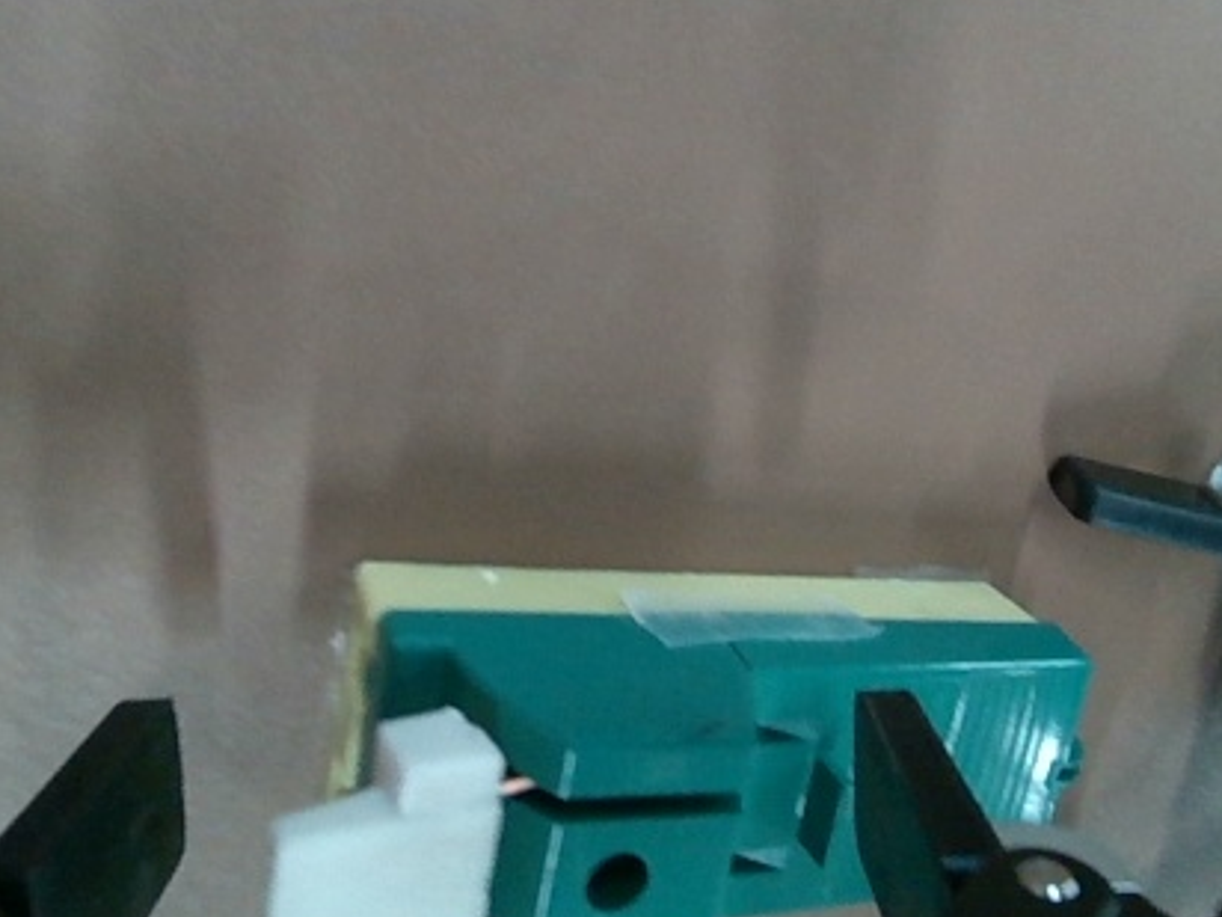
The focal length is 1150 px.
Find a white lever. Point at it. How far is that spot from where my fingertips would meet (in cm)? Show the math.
Where the fingertips would meet: at (518, 713), depth ≈ 16.4 cm
White lever: at (384, 885), depth ≈ 13.3 cm
Forward = object depth - fingertip depth = 13.3 - 16.4 = -3.1 cm
Right of the fingertips ≈ -1.4 cm
Down from the fingertips ≈ 0.9 cm
Straight-line distance = √(forward² + right² + down²) = √((-3.1)² + (-1.4)² + 0.9²) = 3.5 cm
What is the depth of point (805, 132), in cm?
18.6
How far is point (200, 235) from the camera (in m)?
0.159
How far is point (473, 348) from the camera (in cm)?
17.5
